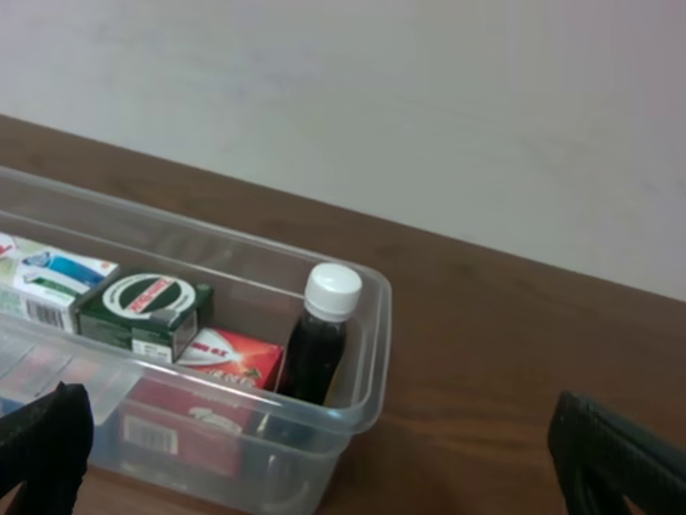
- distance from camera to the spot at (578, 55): 51.1 centimetres.
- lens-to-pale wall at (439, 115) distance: 55.9 centimetres.
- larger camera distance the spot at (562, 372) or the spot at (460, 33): The spot at (460, 33).
